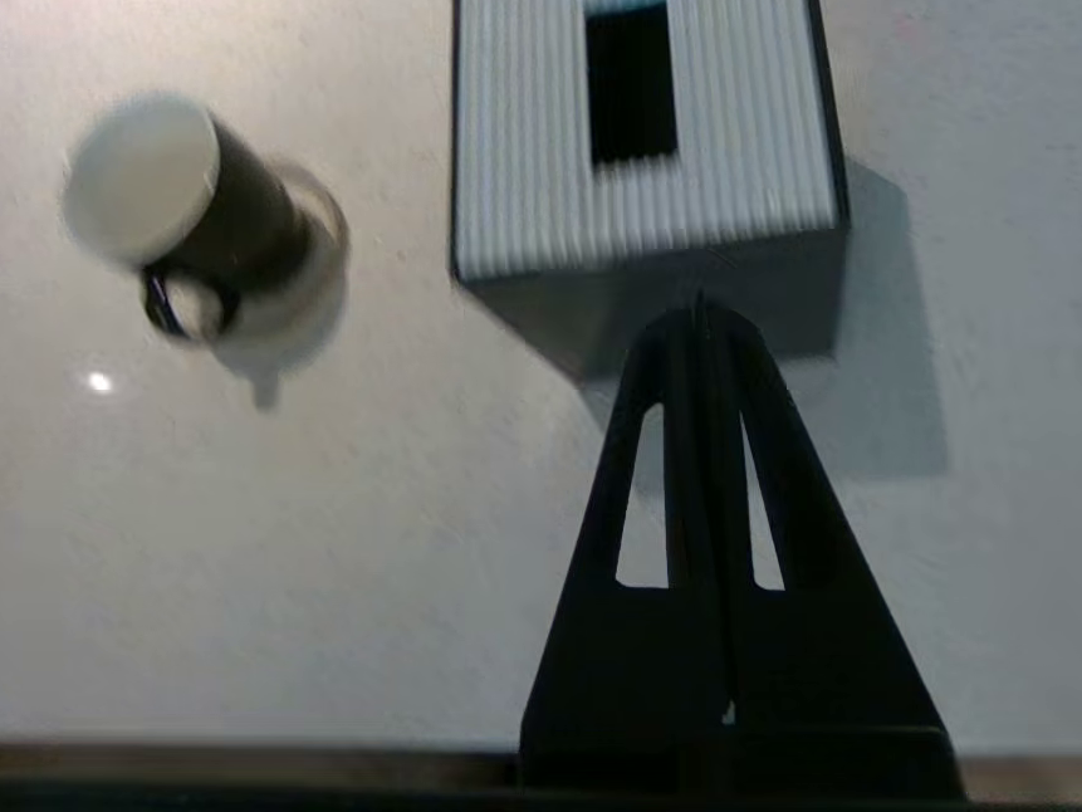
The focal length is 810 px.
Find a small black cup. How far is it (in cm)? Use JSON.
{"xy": [186, 210], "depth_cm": 37.5}
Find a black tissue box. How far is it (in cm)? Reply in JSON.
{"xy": [639, 107], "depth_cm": 28.0}
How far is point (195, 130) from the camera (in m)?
0.386
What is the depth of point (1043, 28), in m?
0.410
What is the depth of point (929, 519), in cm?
35.8
